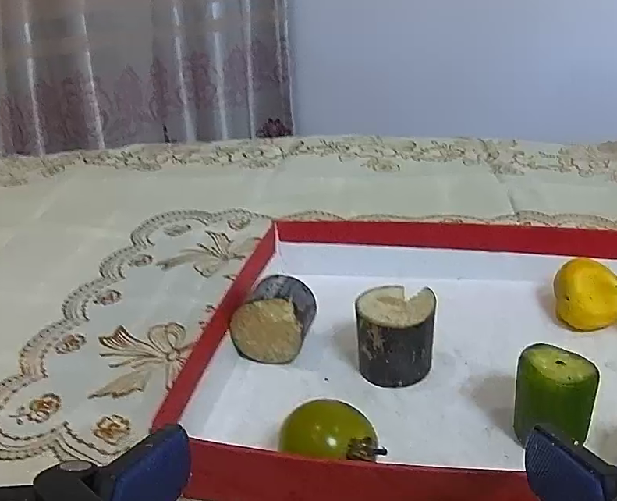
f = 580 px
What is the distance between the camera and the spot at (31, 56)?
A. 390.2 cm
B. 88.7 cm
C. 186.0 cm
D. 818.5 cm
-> B
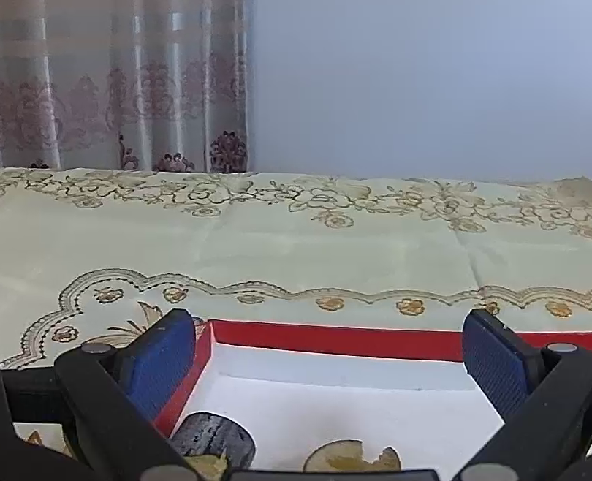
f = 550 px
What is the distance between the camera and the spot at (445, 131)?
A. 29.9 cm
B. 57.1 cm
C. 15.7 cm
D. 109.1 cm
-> D
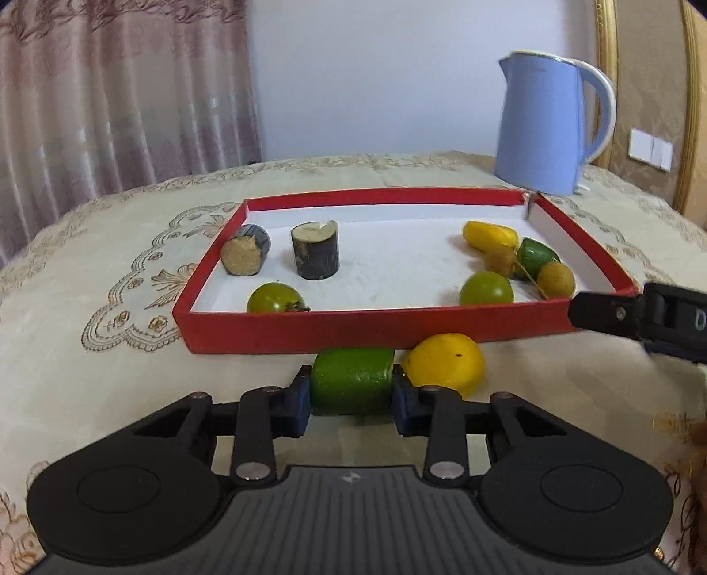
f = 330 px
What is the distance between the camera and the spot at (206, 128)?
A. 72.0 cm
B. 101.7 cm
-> B
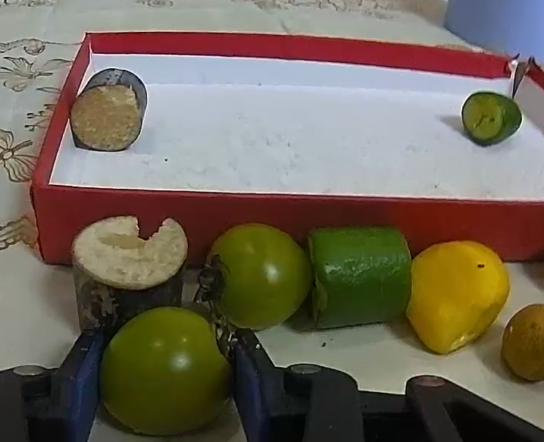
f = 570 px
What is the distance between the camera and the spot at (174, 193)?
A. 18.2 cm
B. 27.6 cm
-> A
